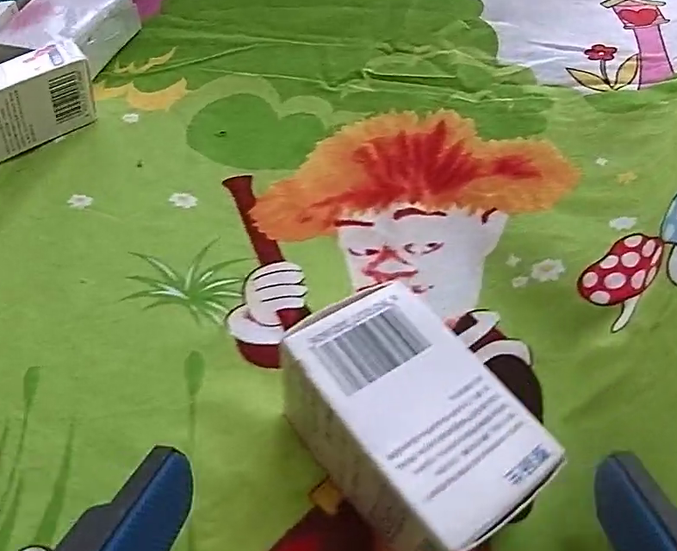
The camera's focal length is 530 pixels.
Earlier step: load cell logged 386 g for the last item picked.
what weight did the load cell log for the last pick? The load cell logged 386 g for the last pick.
camera to pixel (x=116, y=175) distance pls 9.2 inches
distance pixel (x=263, y=88) and pixel (x=450, y=373) 7.9 inches
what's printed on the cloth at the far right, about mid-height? a red mushroom with white spots
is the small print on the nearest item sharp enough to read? No, it's too blurry
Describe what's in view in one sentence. A white box with a barcode sits between two dark blue gripper fingers on a green cartoon-print cloth, with more boxes at the upper left.
How do pixel (x=263, y=88) and pixel (x=617, y=166) compare, which is closer to the camera? pixel (x=617, y=166)
